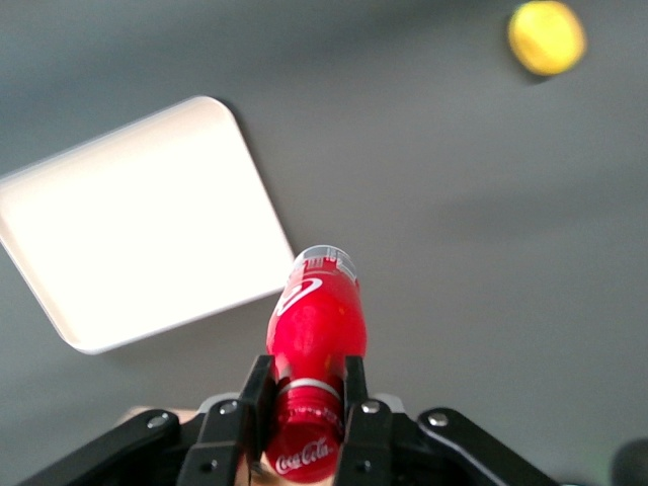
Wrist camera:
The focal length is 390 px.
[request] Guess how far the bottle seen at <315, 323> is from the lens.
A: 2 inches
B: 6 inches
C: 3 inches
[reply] B
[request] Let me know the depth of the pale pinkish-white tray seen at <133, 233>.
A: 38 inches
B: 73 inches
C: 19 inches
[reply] C
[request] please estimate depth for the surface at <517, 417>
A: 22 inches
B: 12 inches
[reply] A
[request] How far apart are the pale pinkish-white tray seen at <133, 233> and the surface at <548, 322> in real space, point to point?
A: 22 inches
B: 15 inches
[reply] A
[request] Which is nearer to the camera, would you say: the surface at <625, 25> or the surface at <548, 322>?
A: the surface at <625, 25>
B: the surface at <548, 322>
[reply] A
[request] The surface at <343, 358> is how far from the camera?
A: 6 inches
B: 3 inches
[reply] A
